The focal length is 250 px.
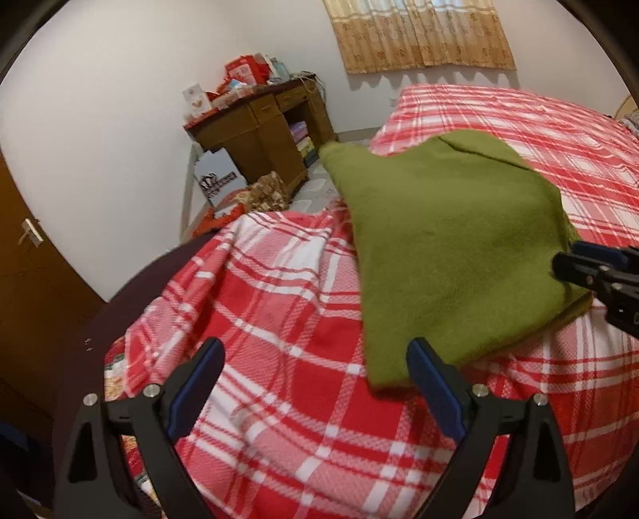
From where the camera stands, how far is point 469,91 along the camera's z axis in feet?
2.114

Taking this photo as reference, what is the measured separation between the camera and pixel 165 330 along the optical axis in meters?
0.215

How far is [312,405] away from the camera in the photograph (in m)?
0.124

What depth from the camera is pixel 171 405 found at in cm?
6.1

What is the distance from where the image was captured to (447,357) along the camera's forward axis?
0.101 meters

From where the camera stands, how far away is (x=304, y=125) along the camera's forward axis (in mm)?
1801

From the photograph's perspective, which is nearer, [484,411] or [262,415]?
[484,411]

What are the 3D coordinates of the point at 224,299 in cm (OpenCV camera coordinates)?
(-8.3, 2.6, 22.0)

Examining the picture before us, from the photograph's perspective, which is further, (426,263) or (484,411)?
(426,263)

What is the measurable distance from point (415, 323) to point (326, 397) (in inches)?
2.51

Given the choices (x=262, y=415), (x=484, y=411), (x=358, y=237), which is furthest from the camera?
(x=358, y=237)

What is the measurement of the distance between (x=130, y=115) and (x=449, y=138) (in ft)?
5.602

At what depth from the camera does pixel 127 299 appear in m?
0.329

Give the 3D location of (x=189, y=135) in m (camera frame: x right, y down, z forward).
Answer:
(-0.886, -0.983, 1.412)

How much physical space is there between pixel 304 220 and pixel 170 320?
0.593 ft

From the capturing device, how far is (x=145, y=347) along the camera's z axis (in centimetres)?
21.8

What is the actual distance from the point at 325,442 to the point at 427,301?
0.308 ft
